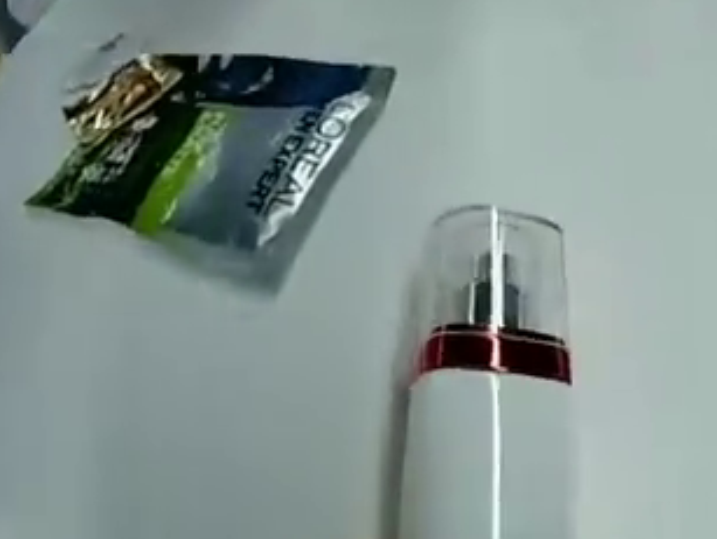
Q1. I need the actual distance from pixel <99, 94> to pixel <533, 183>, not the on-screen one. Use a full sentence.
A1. Pixel <99, 94> and pixel <533, 183> sit about 0.251 m from each other.

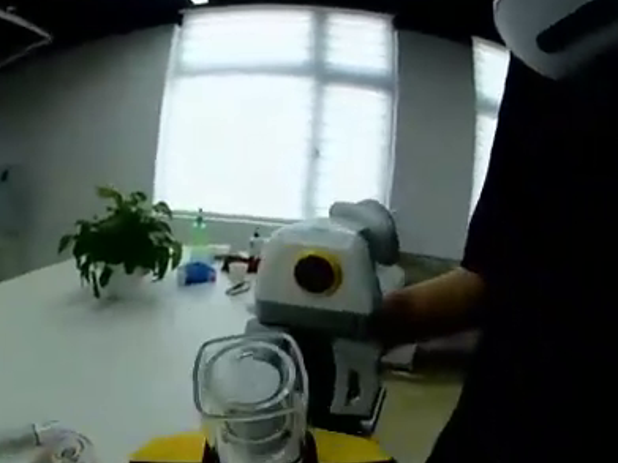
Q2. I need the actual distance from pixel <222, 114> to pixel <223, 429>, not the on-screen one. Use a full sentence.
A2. Pixel <222, 114> and pixel <223, 429> sit about 2.609 m from each other.

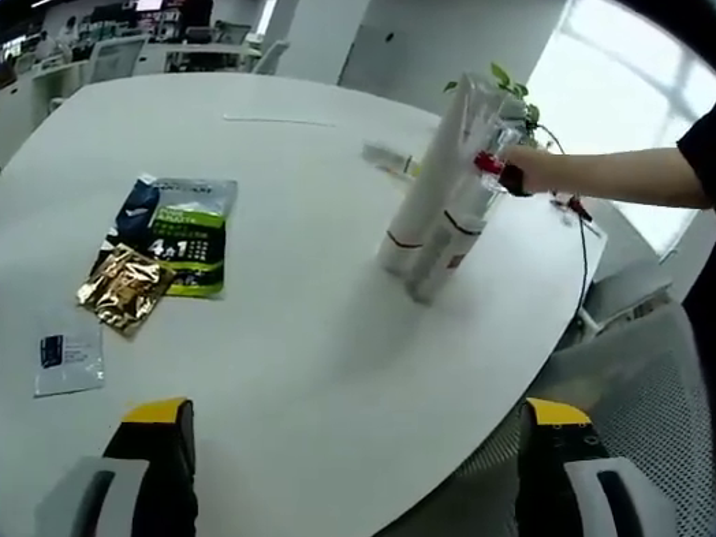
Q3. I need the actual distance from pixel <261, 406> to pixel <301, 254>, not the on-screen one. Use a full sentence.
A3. Pixel <261, 406> and pixel <301, 254> sit about 0.139 m from each other.

